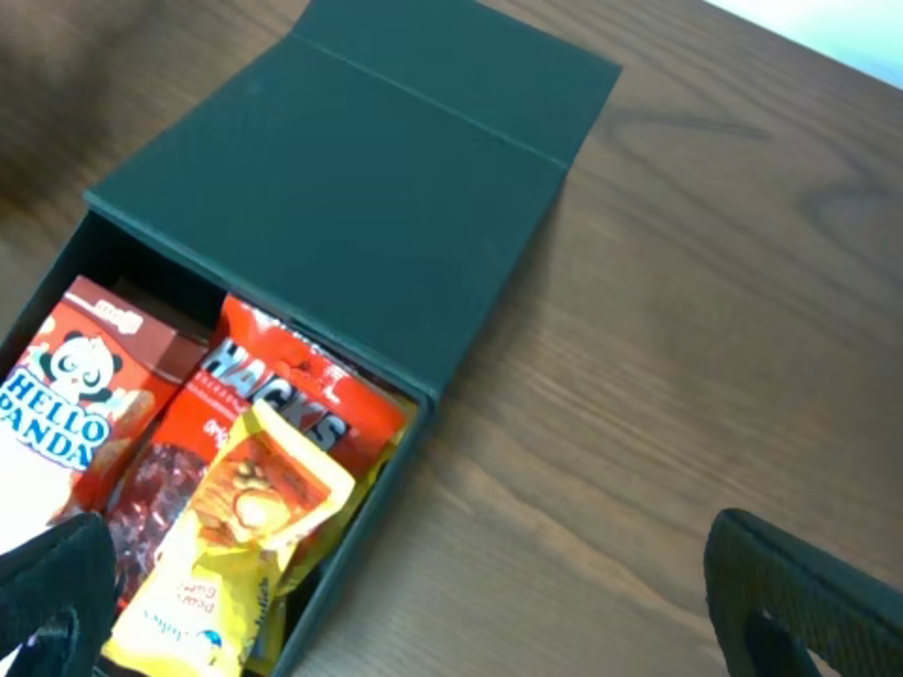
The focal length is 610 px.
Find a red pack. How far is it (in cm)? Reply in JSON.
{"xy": [102, 367], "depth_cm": 28.5}
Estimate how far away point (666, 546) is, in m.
0.333
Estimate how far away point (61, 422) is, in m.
0.280
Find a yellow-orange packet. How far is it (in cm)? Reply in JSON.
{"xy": [275, 488], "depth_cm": 26.3}
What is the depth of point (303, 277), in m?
0.292
